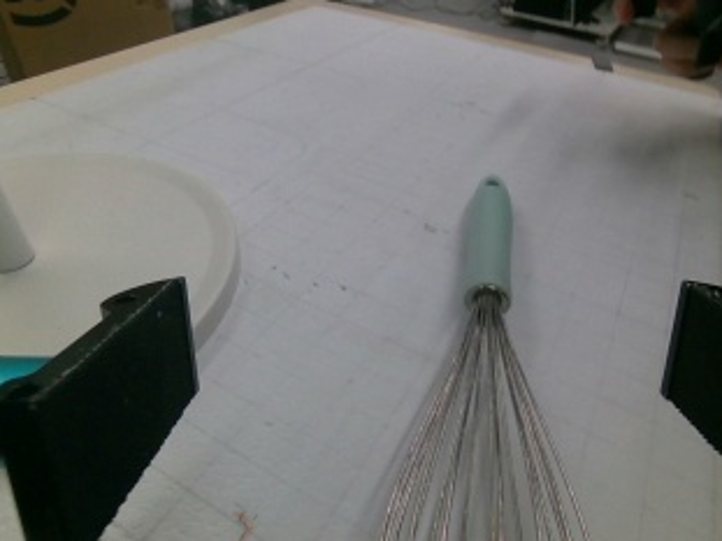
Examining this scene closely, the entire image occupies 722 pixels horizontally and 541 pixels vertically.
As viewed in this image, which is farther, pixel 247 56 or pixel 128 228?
pixel 247 56

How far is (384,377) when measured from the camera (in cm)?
21.6

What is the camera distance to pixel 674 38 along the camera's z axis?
0.363 m

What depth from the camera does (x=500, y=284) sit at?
0.222 meters

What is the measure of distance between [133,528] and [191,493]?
0.064ft

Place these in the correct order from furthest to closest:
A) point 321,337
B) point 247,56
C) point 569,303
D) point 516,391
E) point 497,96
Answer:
1. point 247,56
2. point 497,96
3. point 569,303
4. point 321,337
5. point 516,391

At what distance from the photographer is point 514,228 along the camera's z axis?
1.006 ft

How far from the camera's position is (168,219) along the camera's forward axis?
0.277 meters

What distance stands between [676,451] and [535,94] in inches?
14.88

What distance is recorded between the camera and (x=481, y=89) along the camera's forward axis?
18.99 inches

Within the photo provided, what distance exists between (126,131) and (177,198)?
12.2cm

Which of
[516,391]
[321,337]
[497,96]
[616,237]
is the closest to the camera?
[516,391]

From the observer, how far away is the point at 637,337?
0.792 ft

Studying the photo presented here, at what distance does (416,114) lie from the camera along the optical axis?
0.425m

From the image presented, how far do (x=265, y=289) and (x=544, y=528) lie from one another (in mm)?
160

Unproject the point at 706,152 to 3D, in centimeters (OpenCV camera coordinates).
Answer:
(29.1, -10.0, 41.0)

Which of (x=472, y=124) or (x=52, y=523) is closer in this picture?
(x=52, y=523)

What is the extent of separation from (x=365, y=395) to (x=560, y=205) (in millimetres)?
202

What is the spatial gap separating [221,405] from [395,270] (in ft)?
0.374

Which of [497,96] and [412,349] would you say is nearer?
[412,349]

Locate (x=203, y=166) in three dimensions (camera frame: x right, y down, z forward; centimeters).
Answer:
(-10.5, -7.0, 34.1)

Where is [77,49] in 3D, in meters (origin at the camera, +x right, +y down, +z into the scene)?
(-0.970, -0.757, 1.753)

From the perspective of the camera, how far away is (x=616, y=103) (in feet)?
1.569
